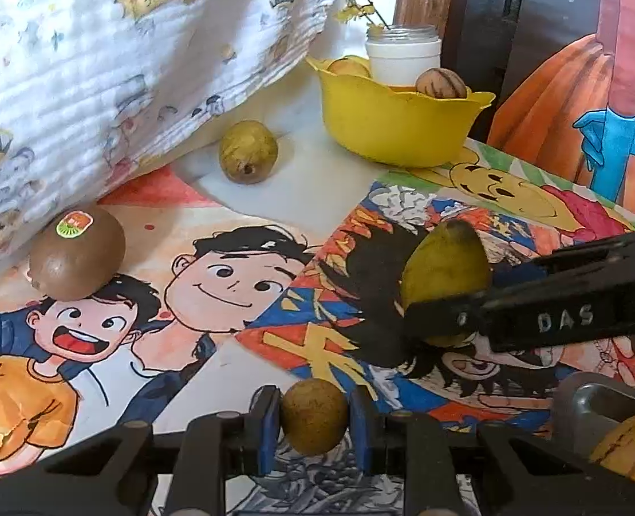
What distance is there between pixel (362, 8) and pixel (157, 355)? (Unit: cm) Number only. 43.5
depth from camera for pixel (117, 320)
(Unit: cm) Number only. 21.7
what is distance of pixel (362, 8) to the camera
(Unit: cm) Number only. 43.5
Pixel (106, 371) is how far from the camera? (Unit: cm) Number only. 18.6
Work out how far pixel (612, 515) is from the camera's viewpoint. (Unit: cm) Number only. 4.8
How far back from the lens is pixel (157, 355)? (Unit: cm) Number only. 20.2
Is pixel (576, 325) farther from the camera than pixel (277, 196), or is it the other way around? pixel (277, 196)
Roughly how far is pixel (576, 325) from pixel (277, 196) in the actual scene? (Unit: cm) Number only. 28.3
